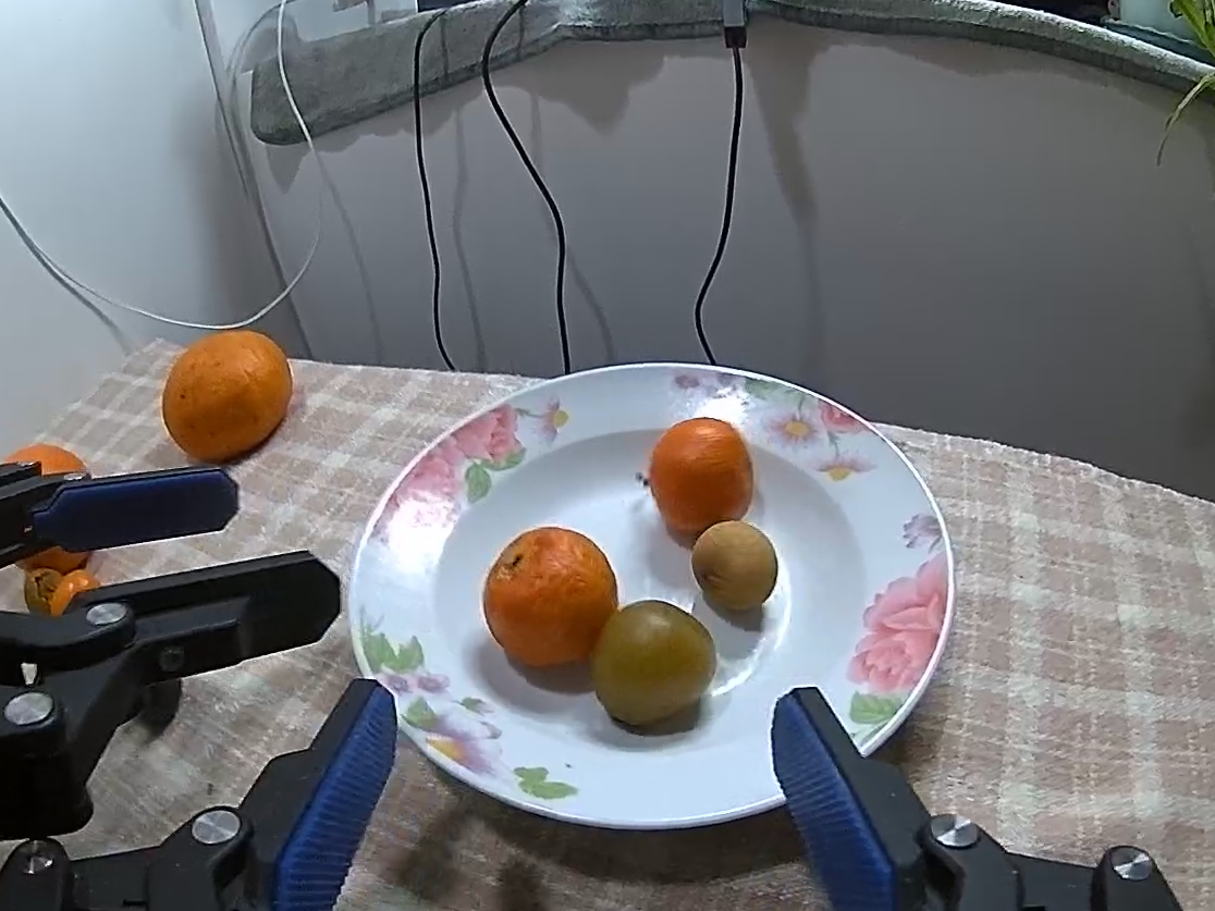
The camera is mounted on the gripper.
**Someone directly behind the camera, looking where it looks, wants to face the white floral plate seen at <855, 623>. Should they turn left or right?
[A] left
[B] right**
B

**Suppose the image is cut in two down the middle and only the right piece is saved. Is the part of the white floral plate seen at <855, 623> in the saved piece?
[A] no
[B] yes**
B

